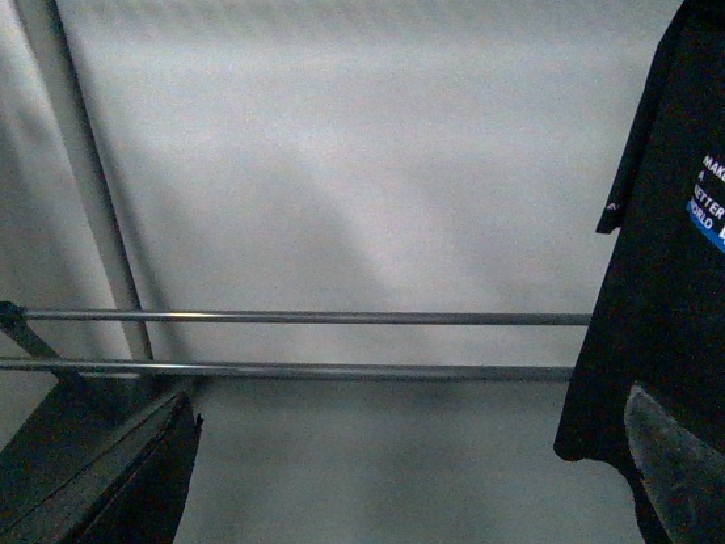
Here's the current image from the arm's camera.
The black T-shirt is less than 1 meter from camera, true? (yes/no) Yes.
